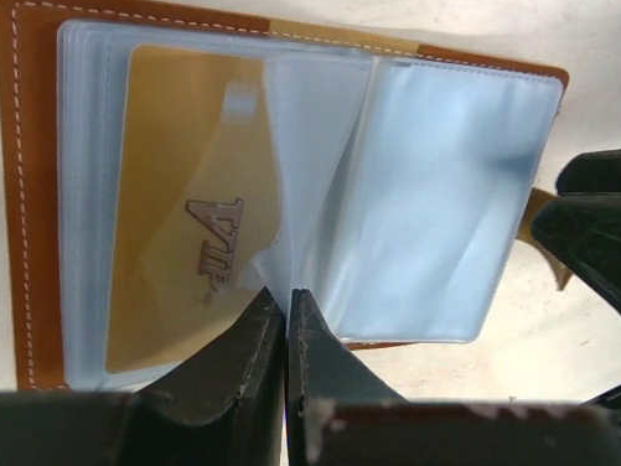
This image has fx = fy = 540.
true distance the spot at (x=68, y=193) to the spot at (x=295, y=371) ... 7.6 cm
sensor-to-spot at (x=546, y=233) distance ... 13.8 cm
depth reading for the spot at (x=68, y=193) ... 12.8 cm
the spot at (x=436, y=192) depth estimate ... 16.6 cm
